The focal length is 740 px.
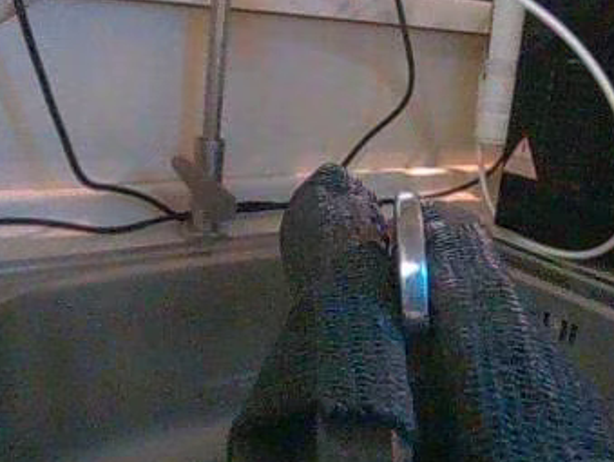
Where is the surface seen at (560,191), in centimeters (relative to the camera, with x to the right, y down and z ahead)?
(25.3, -3.9, 72.3)

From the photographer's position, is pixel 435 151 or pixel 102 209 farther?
pixel 435 151

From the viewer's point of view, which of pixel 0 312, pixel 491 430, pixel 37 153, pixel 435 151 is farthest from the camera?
pixel 435 151

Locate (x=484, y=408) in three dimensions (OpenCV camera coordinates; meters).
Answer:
(0.015, 0.015, 0.063)

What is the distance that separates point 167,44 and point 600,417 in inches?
24.83

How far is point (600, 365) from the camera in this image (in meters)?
0.621

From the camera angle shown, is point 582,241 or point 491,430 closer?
point 491,430

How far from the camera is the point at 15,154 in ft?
1.983

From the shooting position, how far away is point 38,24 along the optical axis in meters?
0.579

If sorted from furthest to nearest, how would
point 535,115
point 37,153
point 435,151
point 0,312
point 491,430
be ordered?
point 435,151 > point 535,115 > point 37,153 > point 0,312 > point 491,430

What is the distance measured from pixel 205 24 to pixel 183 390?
327 millimetres

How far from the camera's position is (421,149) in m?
0.882

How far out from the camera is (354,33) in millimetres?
771

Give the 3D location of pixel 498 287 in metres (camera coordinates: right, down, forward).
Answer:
(0.020, 0.006, 0.077)

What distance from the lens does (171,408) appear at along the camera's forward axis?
0.644 m

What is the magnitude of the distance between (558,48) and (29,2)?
0.480 metres

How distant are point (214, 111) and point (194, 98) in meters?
0.048

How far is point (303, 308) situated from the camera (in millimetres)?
73

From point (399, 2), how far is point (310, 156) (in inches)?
7.35

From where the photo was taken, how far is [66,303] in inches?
22.05

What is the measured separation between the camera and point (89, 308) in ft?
1.885

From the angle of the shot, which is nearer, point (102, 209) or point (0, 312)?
point (0, 312)

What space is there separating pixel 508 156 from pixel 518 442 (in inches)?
29.16
